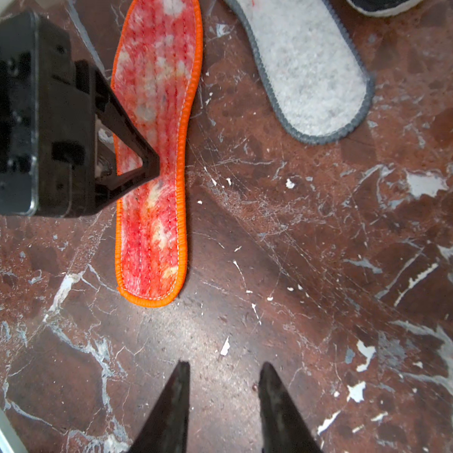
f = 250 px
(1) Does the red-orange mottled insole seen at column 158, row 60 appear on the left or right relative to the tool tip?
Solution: left
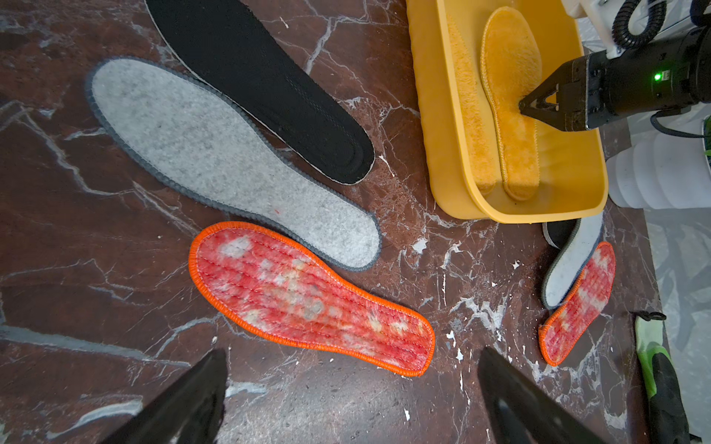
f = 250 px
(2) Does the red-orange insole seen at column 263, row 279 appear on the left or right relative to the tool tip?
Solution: left
